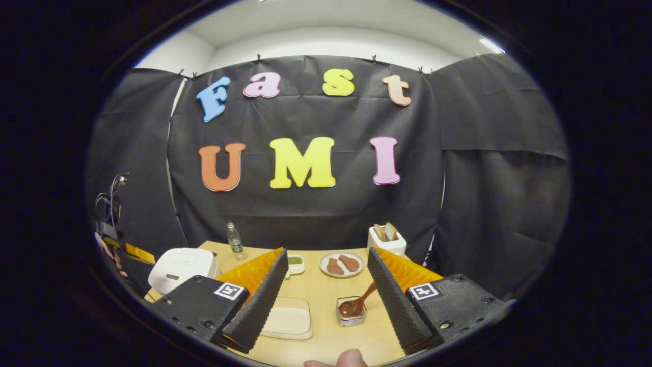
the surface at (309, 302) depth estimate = 17.3 in.
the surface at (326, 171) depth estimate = 35.4 in.
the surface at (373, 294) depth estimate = 18.1 in.
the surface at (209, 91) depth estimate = 25.6 in.
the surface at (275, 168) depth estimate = 34.0 in.
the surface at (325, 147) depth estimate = 35.2 in.
